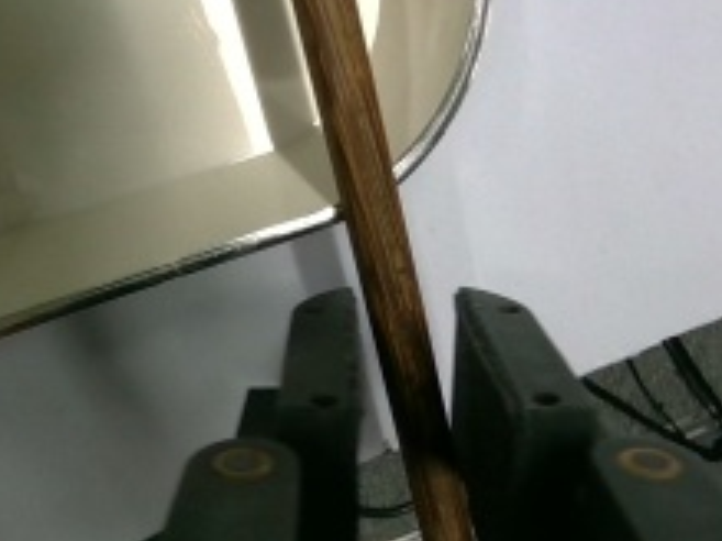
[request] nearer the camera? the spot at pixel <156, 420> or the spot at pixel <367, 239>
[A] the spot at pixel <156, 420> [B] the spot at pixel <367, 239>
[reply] B
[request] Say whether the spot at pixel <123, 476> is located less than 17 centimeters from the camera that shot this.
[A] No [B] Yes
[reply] B
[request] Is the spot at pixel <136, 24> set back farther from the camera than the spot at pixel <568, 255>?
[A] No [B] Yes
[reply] A
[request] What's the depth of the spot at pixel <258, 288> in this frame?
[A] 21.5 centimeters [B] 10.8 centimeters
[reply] B
